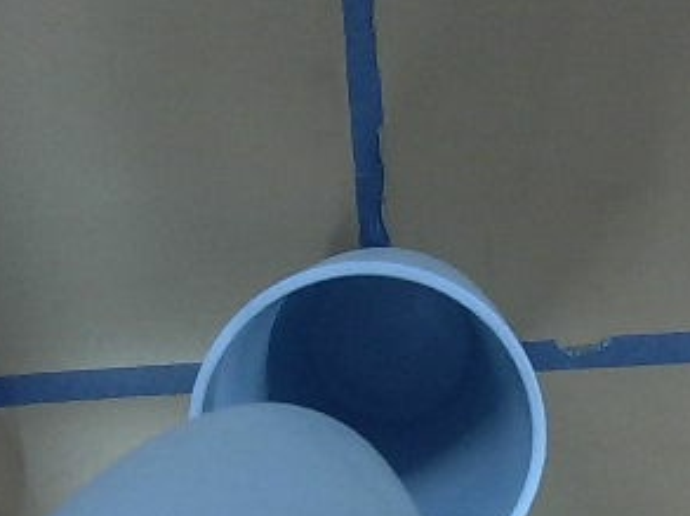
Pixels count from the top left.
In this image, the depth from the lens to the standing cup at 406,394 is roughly 13.3 inches.
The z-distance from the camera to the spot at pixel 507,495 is 9.7 inches.
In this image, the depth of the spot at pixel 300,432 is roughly 7.7 inches.
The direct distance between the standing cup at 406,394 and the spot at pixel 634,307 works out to 3.0 inches.
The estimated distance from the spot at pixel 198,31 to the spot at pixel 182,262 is 2.7 inches.
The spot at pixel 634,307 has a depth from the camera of 12.9 inches.
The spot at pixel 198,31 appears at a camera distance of 13.1 inches.
